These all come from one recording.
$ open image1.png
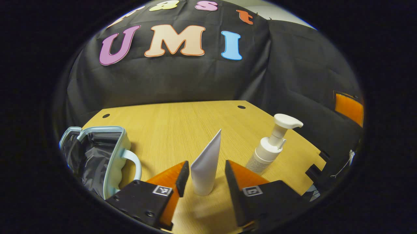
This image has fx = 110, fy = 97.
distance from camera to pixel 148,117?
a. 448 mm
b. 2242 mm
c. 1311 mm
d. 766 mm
a
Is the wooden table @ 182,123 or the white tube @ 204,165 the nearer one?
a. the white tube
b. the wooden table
a
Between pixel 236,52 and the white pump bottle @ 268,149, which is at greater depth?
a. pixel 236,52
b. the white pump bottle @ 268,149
a
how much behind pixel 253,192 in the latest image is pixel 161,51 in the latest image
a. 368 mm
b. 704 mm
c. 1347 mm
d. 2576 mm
a
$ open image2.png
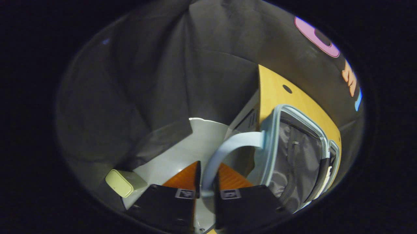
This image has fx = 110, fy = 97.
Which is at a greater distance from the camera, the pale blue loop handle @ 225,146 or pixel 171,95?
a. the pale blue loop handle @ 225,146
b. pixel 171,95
b
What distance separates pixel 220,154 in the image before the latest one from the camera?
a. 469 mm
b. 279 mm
b
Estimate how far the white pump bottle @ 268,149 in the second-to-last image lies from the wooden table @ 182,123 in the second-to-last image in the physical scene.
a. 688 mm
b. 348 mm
b
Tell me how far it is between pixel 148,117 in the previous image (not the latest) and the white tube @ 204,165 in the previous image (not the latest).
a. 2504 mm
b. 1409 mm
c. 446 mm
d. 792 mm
c
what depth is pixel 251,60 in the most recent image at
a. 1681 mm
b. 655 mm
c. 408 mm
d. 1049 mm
c
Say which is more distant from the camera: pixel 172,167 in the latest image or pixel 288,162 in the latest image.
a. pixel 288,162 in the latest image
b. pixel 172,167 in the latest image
b
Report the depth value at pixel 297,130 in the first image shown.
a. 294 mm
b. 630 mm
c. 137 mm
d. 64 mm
b
